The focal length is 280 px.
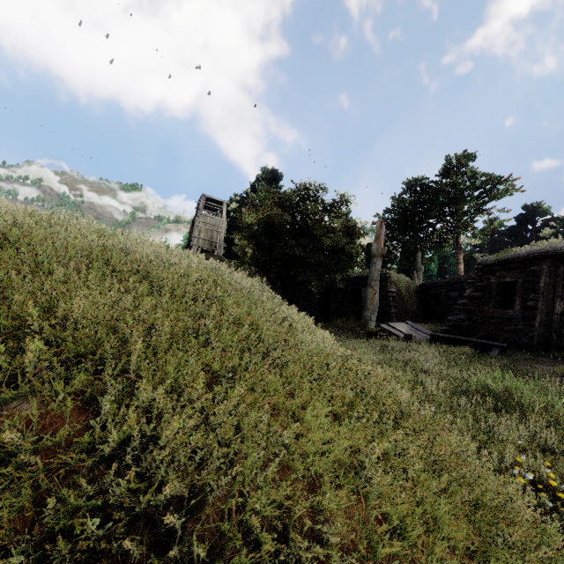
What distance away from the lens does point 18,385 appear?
117cm

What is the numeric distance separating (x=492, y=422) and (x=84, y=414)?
432 cm

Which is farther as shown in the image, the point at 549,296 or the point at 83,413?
the point at 549,296

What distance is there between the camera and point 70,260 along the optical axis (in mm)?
2006

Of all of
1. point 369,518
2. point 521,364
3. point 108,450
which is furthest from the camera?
point 521,364

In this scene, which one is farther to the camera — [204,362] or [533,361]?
[533,361]

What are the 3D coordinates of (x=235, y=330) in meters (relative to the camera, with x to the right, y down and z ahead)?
(-0.31, 0.33, 1.91)

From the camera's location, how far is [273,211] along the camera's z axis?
480 inches

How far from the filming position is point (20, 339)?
1.28m

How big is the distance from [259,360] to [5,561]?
115cm

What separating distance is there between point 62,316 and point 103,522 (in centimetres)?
89

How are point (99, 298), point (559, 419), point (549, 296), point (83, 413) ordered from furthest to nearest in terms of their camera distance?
point (549, 296) > point (559, 419) > point (99, 298) > point (83, 413)

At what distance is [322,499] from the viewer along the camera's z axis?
44.7 inches

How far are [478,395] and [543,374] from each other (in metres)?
2.26

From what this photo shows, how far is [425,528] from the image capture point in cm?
118

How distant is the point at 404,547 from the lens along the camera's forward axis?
1.18 meters

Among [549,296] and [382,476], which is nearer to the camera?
[382,476]

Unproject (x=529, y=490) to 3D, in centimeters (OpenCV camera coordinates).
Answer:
(194, 164, 222)

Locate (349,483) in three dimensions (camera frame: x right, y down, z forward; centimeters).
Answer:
(30, 90, 126)

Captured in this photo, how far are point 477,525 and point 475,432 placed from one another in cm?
240

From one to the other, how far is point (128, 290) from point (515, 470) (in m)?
3.53

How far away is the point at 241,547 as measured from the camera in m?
1.01

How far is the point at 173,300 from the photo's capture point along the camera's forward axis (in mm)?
1899
